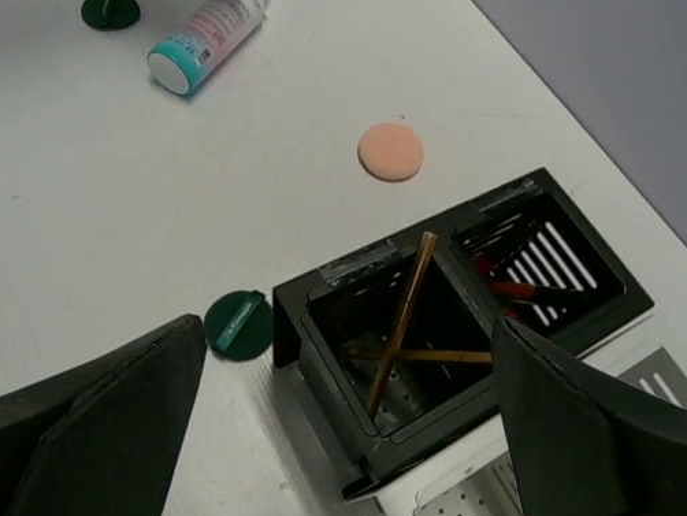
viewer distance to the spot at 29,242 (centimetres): 40.7
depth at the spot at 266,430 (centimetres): 36.5
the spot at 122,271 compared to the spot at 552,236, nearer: spot at 552,236
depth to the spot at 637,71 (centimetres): 46.1
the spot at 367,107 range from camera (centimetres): 50.9
